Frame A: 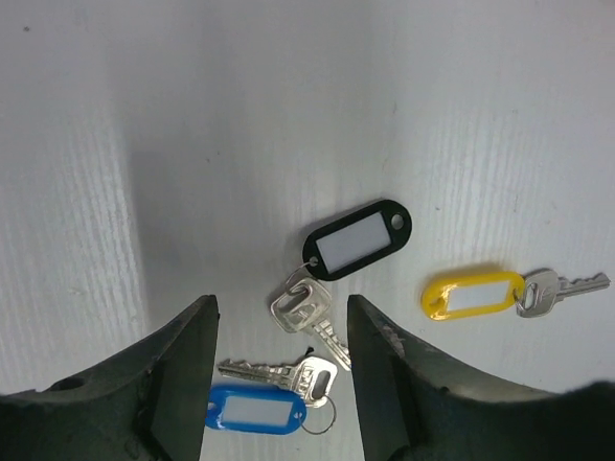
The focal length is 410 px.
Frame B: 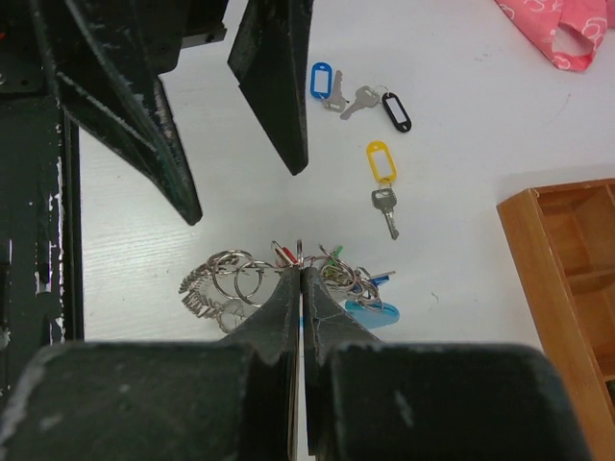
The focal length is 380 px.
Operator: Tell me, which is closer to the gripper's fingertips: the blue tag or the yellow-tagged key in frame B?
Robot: The yellow-tagged key
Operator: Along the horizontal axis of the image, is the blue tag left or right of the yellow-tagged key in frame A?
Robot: Left
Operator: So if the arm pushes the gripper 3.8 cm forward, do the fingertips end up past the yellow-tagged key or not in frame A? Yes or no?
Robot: Yes
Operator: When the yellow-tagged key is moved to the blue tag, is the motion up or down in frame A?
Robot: Down
